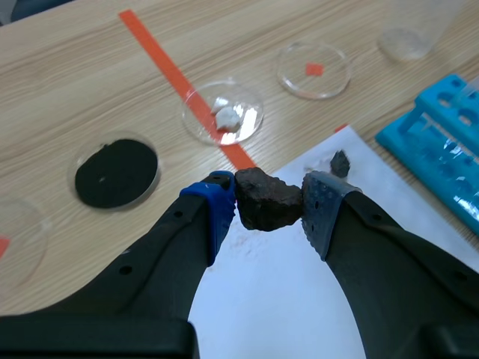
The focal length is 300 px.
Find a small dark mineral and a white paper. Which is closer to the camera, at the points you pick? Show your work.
Small dark mineral: pixel (270, 205), depth ~ 12.9 cm
White paper: pixel (270, 301), depth ~ 24.6 cm
Comparison: 12.9 < 24.6
Closer to the camera: small dark mineral
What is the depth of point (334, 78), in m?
0.358
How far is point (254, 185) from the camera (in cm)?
13.5
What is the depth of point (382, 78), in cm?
36.1
